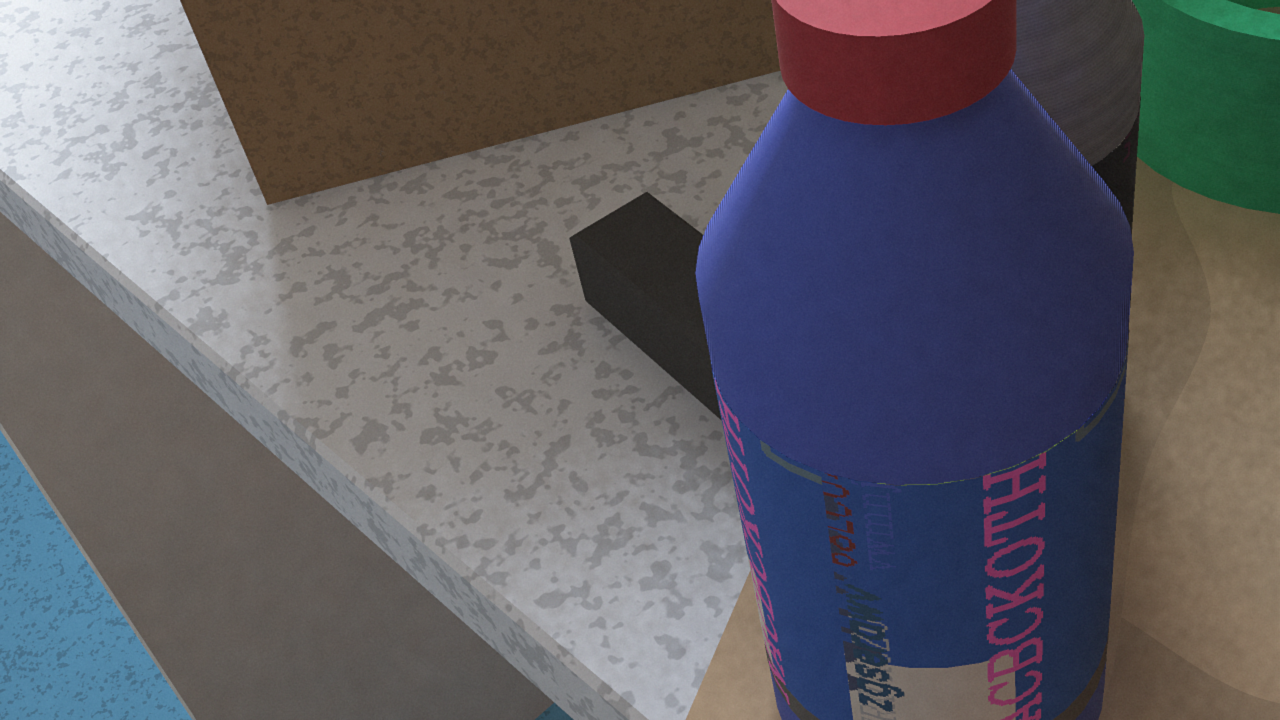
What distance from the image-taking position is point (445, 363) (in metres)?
0.39

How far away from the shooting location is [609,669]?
1.049 feet

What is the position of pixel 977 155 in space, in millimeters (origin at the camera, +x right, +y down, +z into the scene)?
(42, -26, 202)

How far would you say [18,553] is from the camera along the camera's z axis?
1526 millimetres

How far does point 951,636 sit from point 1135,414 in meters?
0.12

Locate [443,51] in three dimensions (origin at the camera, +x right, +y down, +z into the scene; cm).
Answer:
(-5.1, -8.1, 42.3)

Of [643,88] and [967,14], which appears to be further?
[643,88]

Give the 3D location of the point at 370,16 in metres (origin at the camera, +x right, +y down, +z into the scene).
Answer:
(-0.069, -0.088, 0.412)

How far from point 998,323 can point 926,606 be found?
0.174 ft

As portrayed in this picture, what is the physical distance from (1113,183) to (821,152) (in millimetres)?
100

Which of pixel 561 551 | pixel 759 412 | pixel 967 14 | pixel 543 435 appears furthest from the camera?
pixel 543 435

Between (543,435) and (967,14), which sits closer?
(967,14)

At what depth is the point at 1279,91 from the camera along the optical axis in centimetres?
35.4

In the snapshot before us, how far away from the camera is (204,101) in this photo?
48.7 cm

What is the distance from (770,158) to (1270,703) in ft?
0.49

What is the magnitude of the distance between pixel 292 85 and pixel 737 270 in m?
0.23

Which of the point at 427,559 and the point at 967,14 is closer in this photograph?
the point at 967,14

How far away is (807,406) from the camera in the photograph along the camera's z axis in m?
0.22

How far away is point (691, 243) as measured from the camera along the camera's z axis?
1.211 feet

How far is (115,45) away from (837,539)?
0.37 m

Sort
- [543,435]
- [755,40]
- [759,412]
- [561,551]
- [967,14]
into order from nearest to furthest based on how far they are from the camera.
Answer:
[967,14]
[759,412]
[561,551]
[543,435]
[755,40]

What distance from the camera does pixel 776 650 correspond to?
0.914ft

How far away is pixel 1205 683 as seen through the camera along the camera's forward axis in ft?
0.97
